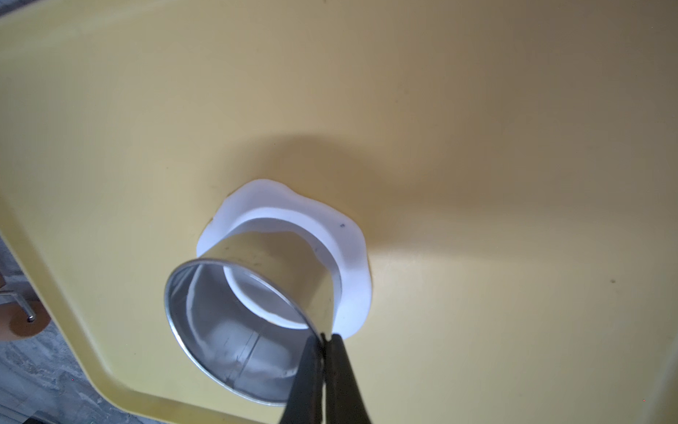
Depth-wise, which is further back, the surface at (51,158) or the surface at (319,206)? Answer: surface at (51,158)
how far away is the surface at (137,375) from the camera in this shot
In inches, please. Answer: 8
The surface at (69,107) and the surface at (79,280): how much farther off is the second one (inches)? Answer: 2
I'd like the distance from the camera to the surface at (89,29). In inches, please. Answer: 4
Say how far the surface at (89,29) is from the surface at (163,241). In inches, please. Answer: 4
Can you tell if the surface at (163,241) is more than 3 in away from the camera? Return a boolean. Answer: true
